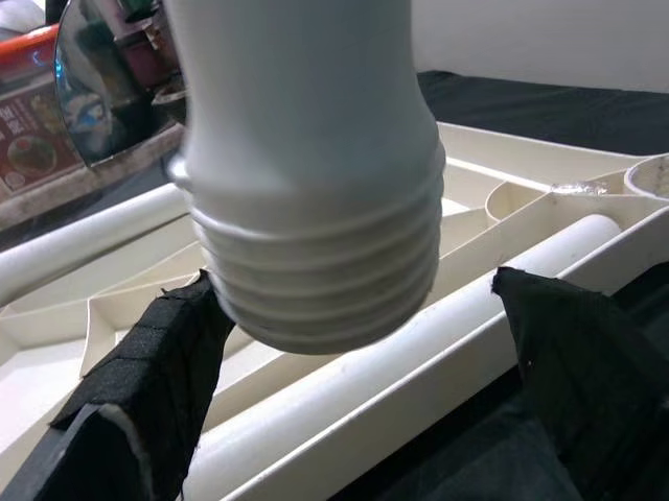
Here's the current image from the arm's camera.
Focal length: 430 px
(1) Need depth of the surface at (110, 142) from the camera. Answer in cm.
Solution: about 92.7 cm
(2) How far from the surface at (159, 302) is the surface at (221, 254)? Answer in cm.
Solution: about 1.7 cm
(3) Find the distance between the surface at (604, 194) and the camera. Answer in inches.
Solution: about 8.4 in
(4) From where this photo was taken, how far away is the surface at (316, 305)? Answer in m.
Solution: about 0.071 m
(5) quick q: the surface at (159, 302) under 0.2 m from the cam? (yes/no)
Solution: yes
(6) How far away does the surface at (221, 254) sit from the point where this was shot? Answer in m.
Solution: about 0.073 m
